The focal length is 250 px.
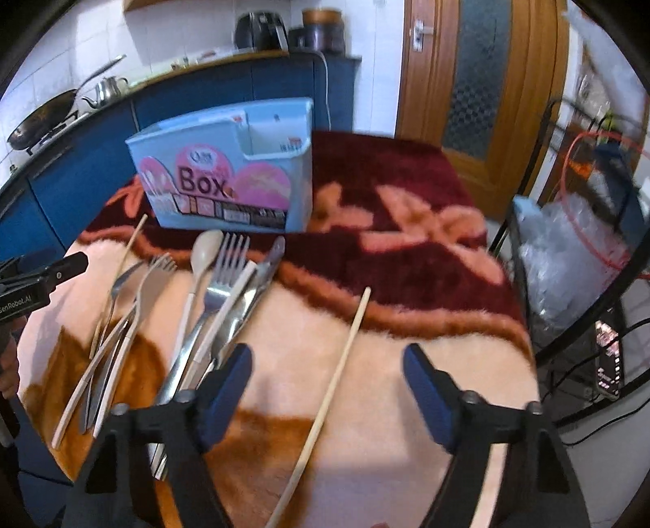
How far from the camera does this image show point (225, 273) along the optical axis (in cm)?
18.8

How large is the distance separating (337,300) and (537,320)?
275mm

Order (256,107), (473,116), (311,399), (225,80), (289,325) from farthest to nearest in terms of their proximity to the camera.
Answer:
1. (473,116)
2. (225,80)
3. (256,107)
4. (289,325)
5. (311,399)

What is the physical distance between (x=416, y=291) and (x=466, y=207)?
0.161 m

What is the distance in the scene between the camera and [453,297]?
0.176 m

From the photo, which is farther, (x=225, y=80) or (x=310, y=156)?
(x=225, y=80)

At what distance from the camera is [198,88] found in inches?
21.61

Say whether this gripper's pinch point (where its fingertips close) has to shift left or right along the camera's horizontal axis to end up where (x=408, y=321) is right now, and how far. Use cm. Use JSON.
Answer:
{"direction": "right", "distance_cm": 5.6}

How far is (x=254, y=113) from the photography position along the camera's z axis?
0.194 meters

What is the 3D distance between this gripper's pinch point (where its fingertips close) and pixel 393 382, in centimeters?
4.8

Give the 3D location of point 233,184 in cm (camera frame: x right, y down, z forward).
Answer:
(-7.9, -8.3, 19.1)

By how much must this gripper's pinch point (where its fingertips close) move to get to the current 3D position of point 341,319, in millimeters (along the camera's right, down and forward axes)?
(10, -11, 37)

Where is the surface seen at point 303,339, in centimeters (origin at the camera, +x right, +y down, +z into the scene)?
(-1.4, 3.7, 15.8)

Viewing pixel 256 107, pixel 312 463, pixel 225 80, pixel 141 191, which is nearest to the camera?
pixel 312 463

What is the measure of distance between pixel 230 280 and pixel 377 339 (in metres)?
0.117

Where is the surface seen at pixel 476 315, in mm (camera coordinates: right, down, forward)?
(116, 26, 165)

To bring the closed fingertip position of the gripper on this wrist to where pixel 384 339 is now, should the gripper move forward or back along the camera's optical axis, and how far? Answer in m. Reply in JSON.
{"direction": "forward", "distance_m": 0.027}

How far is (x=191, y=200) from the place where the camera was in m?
0.207

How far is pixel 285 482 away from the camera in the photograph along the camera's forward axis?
0.100 meters

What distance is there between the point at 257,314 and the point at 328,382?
0.068 meters

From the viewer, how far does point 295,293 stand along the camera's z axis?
0.181 m

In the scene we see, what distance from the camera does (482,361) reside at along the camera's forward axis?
0.463ft

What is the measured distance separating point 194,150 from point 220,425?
200 mm

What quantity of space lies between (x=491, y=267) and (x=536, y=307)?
13.4 centimetres

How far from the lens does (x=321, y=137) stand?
40.0 centimetres

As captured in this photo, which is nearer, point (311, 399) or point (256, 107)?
point (311, 399)

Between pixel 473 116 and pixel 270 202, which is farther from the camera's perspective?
pixel 473 116
